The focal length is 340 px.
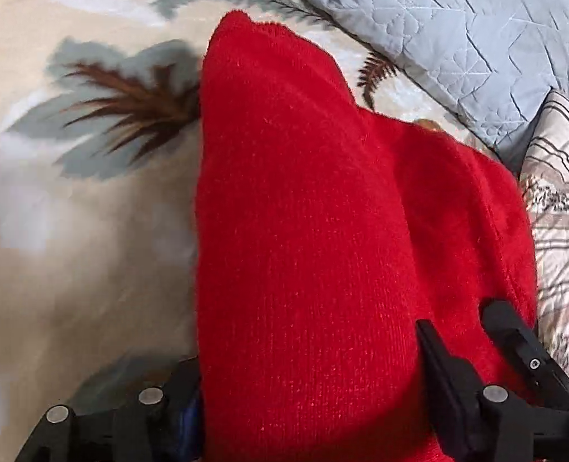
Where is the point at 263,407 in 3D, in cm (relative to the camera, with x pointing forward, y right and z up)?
(7.5, -0.6, -4.2)

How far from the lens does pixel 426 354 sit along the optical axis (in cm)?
9.0

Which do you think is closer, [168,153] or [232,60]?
[232,60]

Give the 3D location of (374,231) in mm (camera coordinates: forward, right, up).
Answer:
(103, 28, 0)

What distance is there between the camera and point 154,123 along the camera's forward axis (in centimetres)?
20.6

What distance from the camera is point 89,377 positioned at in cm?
13.9

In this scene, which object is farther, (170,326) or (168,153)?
(168,153)

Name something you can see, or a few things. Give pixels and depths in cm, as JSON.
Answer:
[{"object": "grey quilted pillow", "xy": [468, 3], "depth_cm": 32.5}, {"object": "red knit garment", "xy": [317, 264], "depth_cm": 9.1}, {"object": "striped patterned pillow", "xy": [562, 186], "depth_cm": 46.5}, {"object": "leaf-patterned bed blanket", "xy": [34, 219], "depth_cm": 14.6}]

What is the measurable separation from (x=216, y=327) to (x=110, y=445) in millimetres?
43

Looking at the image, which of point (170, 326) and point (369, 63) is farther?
point (369, 63)

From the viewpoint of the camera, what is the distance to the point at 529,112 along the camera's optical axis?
1.462 feet

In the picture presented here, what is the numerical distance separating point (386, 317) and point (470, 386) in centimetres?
3.1

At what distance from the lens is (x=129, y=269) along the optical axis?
170mm

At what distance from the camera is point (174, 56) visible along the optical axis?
23.0 cm

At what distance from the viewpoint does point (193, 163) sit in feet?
0.697

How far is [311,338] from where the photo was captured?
82 mm

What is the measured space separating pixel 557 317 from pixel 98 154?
22.56 inches

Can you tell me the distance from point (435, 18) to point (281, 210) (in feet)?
1.308
